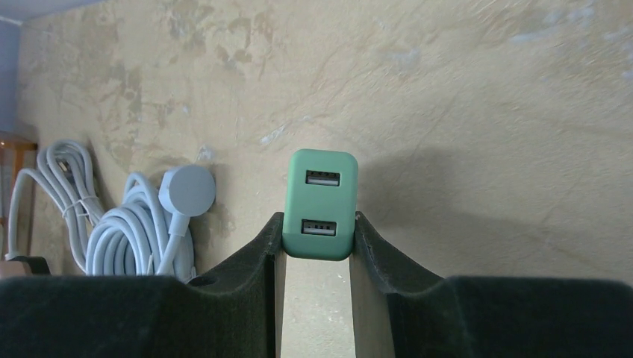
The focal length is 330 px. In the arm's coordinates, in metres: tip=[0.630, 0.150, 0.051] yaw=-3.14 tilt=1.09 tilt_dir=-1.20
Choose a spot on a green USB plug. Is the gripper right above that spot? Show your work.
Green USB plug: at (319, 216)
Spot straight below the gripper: (352, 216)
Offset right in the picture ≈ 0.020 m, ignoring height (the point only appears left of the landing spot because of the viewpoint)
Offset up in the picture ≈ 0.001 m
Picture right, in the arm's axes = (cos(yaw), sin(yaw)) = (cos(-3.14), sin(-3.14)) = (-1.000, -0.002)
Picture up, in the arm's axes = (-sin(yaw), cos(yaw)) = (0.002, -1.000)
Move = offset right * picture right + offset up * picture up = 0.020 * (-1.000, -0.002) + 0.001 * (0.002, -1.000) = (-0.020, -0.001) m
New position = tip + move = (0.630, 0.150) + (-0.020, -0.001) = (0.610, 0.149) m
Distance to move = sqrt((-0.020)^2 + (-0.001)^2) = 0.02002 m
Lined up (within 0.02 m)? 0.02002 >= 0.02, so no
